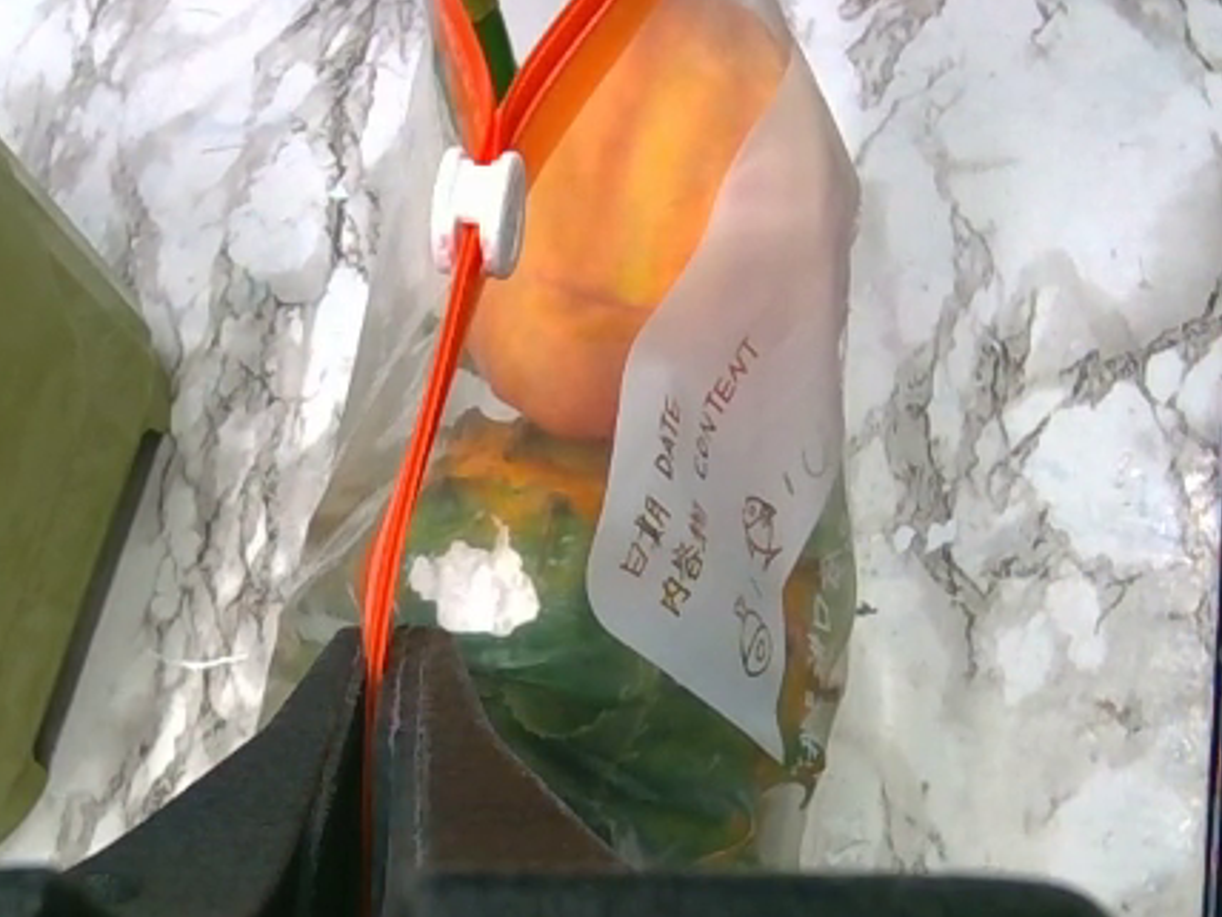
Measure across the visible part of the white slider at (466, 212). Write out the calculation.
Real size ≈ 1.1 cm
Opposite edges: (432, 211), (523, 216)
Size in pixels = √((523 - 432)² + (216 - 211)²) = 91 px
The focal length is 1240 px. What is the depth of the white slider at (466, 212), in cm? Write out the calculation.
Distance from the camera = focal length · real size / size in pixels = 1240 · 1.1 / 91 = 15.0 cm
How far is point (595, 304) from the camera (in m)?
0.182
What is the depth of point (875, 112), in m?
0.430
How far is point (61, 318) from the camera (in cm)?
39.0
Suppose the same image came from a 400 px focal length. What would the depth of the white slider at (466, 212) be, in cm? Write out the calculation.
Distance from the camera = focal length · real size / size in pixels = 400 · 1.1 / 91 = 4.8 cm
